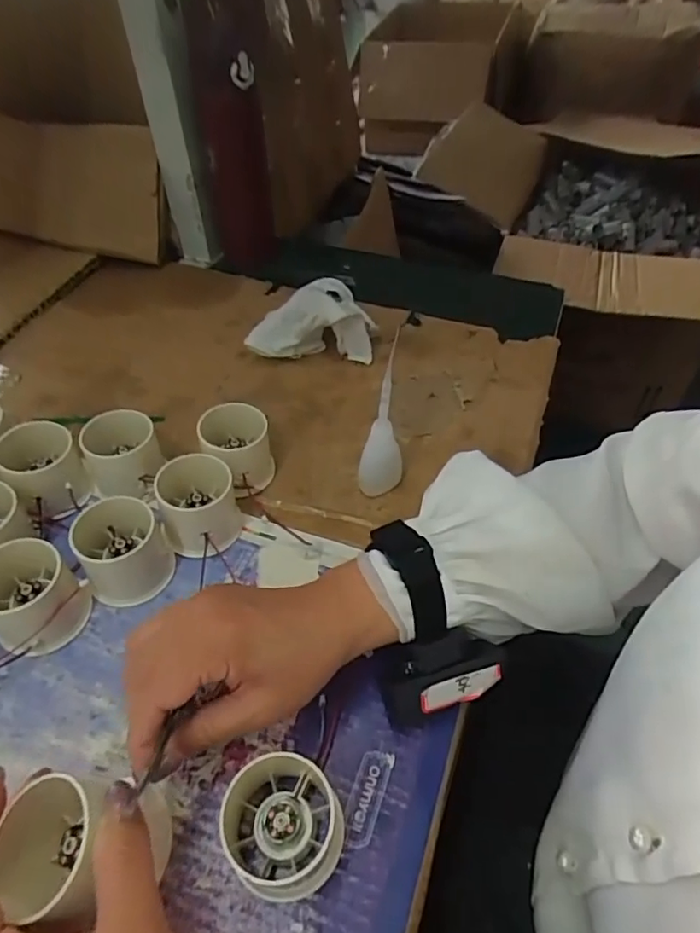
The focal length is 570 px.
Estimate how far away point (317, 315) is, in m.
0.52
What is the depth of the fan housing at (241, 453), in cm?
43.4
